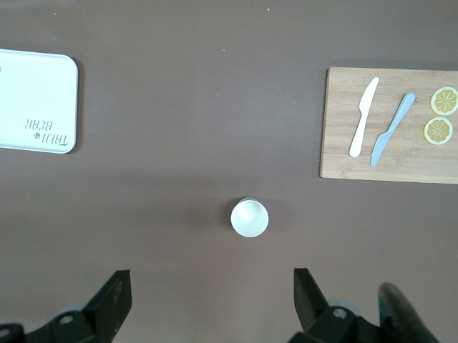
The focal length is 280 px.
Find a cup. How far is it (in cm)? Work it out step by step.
Location: (250, 216)
Opposite edges: (236, 205), (263, 231)
Size in pixels = √((263 - 236)² + (231 - 205)²) = 37 px
Actual size ≈ 7.5 cm
Distance = focal length × actual size / size in pixels = 280 × 7.5 / 37 = 56.8 cm
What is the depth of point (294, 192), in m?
0.630
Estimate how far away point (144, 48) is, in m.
0.610
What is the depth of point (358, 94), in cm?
59.0
